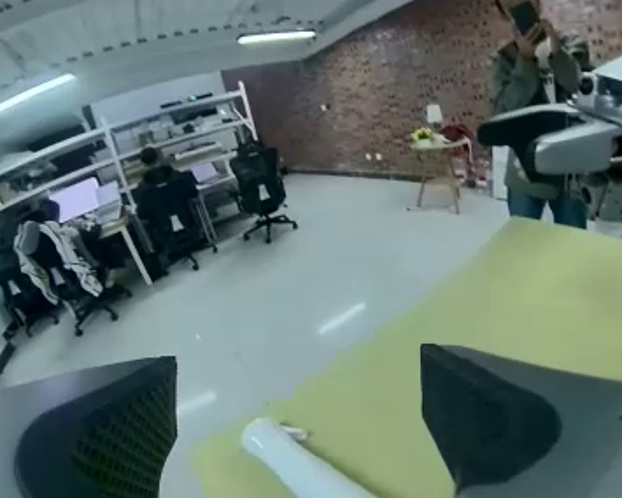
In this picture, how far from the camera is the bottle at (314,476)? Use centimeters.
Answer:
Looks like 25 centimeters.
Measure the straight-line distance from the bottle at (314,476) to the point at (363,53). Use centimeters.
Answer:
Best guess: 446 centimeters.
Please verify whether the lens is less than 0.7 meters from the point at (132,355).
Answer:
No.
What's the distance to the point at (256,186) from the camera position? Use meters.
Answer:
About 2.64 meters from the camera.
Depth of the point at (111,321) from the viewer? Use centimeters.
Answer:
I'd estimate 198 centimeters.
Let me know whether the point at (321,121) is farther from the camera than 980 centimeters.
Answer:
No.
